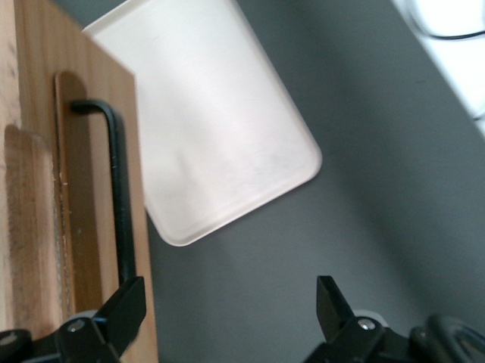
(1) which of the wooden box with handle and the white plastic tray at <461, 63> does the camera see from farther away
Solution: white plastic tray
